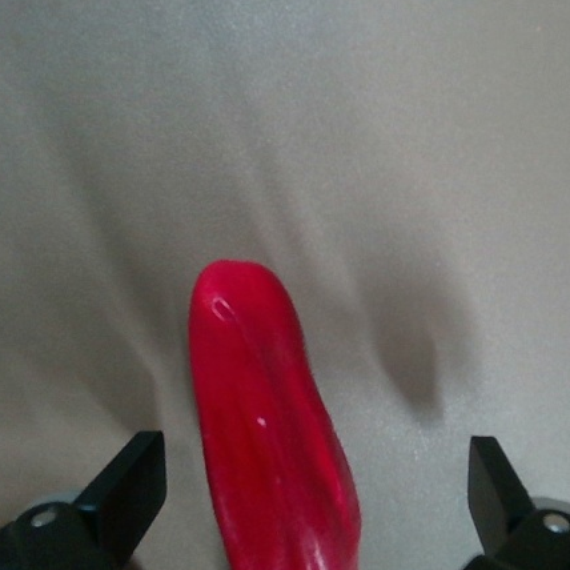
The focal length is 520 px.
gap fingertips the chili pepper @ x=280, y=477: 37 mm
